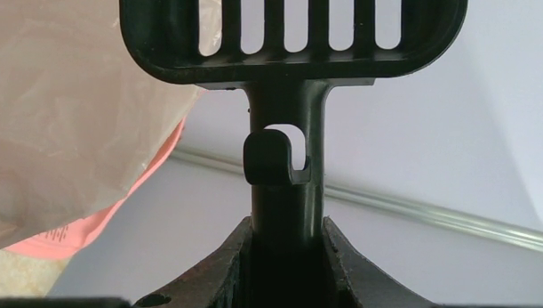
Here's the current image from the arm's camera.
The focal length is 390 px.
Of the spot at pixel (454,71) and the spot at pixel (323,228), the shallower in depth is the spot at pixel (323,228).
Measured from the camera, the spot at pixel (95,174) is 16 centimeters away.
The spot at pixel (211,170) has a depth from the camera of 90 centimeters.
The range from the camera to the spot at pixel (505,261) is 80 centimeters.
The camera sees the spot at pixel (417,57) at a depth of 11 centimeters.
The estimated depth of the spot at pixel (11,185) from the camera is 11 centimeters.
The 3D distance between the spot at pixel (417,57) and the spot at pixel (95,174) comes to 13 centimeters.
